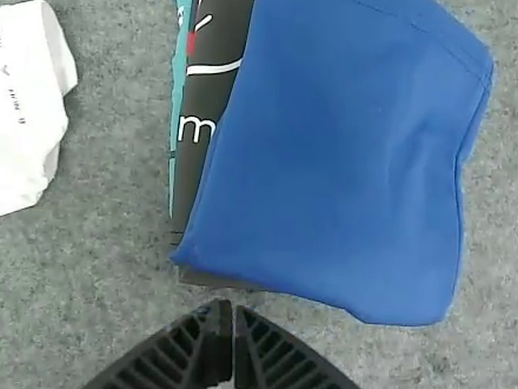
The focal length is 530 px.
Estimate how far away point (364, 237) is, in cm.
26.1
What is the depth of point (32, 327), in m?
0.289
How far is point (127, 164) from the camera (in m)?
0.310
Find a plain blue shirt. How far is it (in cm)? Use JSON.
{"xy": [353, 159], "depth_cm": 26.5}
